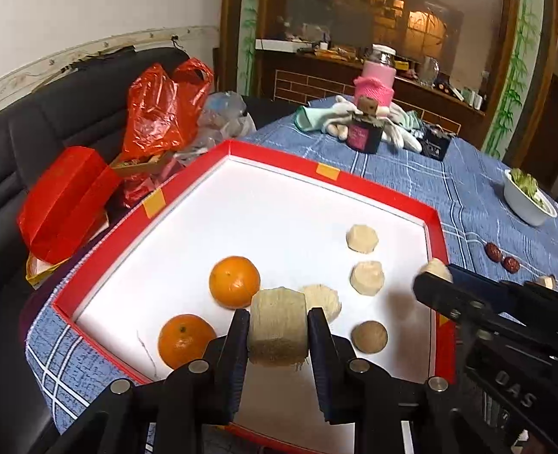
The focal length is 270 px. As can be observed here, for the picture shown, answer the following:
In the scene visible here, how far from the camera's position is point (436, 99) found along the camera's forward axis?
3.165ft

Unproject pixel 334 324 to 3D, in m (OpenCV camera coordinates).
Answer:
(0.039, 0.067, 0.171)

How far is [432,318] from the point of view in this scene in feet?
0.59

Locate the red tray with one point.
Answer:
(325, 171)

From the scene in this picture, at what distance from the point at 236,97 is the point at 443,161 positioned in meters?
0.88

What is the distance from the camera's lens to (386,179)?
346 millimetres

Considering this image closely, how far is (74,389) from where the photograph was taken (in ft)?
0.35

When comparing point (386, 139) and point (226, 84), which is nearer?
point (386, 139)

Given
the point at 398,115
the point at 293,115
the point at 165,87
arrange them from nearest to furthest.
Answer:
the point at 293,115, the point at 398,115, the point at 165,87

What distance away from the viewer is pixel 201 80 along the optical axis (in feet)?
2.23

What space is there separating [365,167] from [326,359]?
0.34 m

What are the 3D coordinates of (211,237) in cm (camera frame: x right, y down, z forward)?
(-5.7, 0.8, 21.9)

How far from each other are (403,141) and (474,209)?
176mm

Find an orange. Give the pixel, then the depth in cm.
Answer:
(234, 281), 15.5 cm

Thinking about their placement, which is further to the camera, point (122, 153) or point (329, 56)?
point (329, 56)

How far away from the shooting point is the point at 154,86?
68.3 cm

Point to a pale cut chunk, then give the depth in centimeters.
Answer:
[277,328], 10.0 centimeters

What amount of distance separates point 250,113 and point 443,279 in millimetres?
1133

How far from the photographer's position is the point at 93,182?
565mm

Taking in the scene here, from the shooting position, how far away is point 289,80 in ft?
4.06
